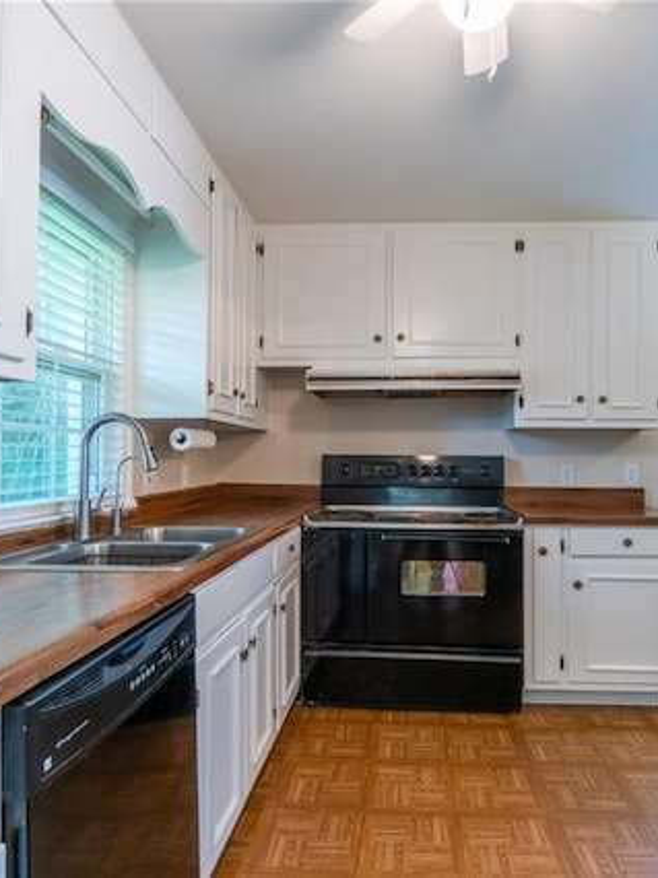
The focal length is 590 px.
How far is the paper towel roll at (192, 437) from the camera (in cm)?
213.1
